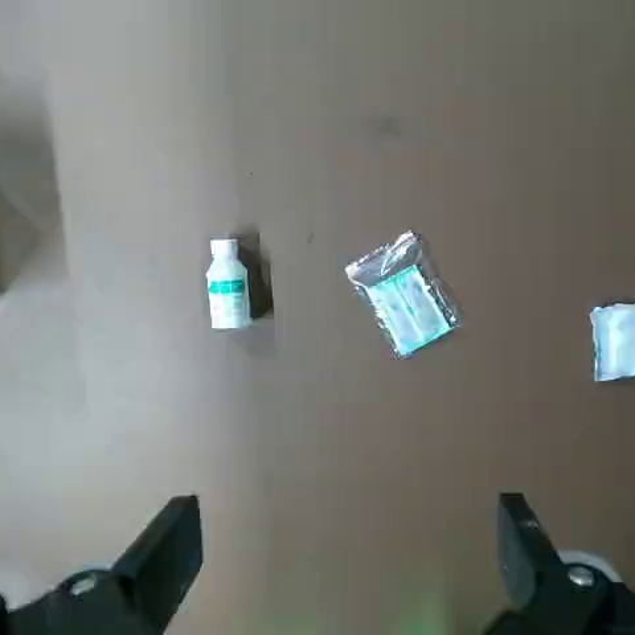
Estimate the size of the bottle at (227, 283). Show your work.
True size ≈ 9.9 cm
Endpoints: (223, 240), (232, 328)
Size in pixels = √((232 − 223)² + (328 − 240)²) = 88 px
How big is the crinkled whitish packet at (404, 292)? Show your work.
True size ≈ 12.5 cm
Endpoints: (379, 248), (432, 340)
Size in pixels = √((432 − 379)² + (340 − 248)²) = 106 px
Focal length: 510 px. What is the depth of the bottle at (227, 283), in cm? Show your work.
Depth = focal length × true size / size in pixels = 510 × 9.9 / 88 = 57.4 cm
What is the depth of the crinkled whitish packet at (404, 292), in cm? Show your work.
Depth = focal length × true size / size in pixels = 510 × 12.5 / 106 = 60.1 cm
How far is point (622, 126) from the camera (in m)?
0.562
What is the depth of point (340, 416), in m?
0.630
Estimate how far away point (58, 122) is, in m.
0.588
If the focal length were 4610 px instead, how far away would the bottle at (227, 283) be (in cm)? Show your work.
Depth = focal length × true size / size in pixels = 4610 × 9.9 / 88 = 518.6 cm
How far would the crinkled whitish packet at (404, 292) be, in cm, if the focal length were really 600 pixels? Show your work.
Depth = focal length × true size / size in pixels = 600 × 12.5 / 106 = 70.8 cm
